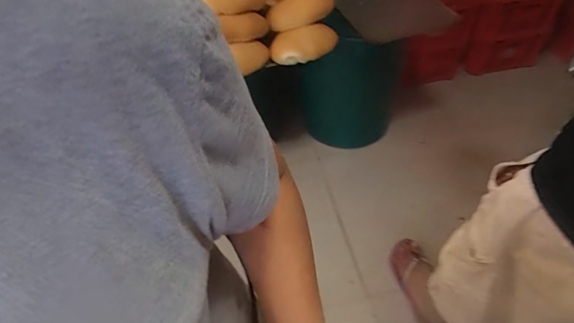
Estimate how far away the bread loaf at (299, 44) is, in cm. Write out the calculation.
Opposite edges: (270, 54), (337, 36)
True size ≈ 19.6 cm
Size in pixels = √((337 - 270)² + (54 - 36)²) = 69 px
Focal length ≈ 390 px
Depth = focal length × true size / size in pixels = 390 × 19.6 / 69 = 110.8 cm
